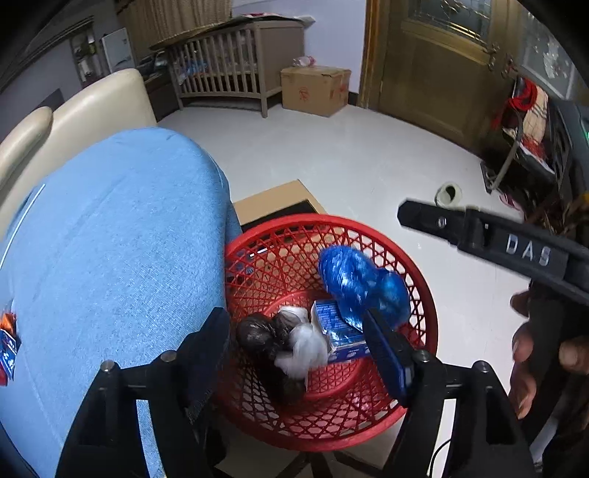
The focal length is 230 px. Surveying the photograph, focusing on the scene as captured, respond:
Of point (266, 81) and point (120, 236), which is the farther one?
point (266, 81)

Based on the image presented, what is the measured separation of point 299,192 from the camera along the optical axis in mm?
457

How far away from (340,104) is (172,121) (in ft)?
5.54

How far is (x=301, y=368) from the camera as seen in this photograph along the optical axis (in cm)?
19.2

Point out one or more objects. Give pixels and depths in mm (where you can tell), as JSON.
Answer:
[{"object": "white paper ball", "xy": [304, 344]}, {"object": "small blue-white carton", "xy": [337, 327], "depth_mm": 207}, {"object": "blue-covered table", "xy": [110, 239], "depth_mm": 187}, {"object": "black bag", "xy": [258, 335], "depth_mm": 222}, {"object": "red mesh basket", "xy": [423, 294]}, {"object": "blue plastic bag", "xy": [364, 287]}]

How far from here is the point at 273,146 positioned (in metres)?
1.35

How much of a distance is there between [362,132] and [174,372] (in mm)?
1761

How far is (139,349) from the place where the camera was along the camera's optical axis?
0.424 ft

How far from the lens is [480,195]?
43.63 inches

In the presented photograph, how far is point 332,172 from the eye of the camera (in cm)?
118.0

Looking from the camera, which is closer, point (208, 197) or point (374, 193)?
point (208, 197)

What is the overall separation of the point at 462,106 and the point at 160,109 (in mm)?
2986

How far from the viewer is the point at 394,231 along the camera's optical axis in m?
0.95

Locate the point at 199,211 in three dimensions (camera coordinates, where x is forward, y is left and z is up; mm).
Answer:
(203, 90, 40)

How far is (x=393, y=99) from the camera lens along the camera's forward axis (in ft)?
5.05

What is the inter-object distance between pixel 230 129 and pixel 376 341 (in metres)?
1.84

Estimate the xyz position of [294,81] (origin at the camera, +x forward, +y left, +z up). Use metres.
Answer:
(1.430, -0.005, 1.368)

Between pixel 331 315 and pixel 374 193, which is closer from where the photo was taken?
pixel 331 315
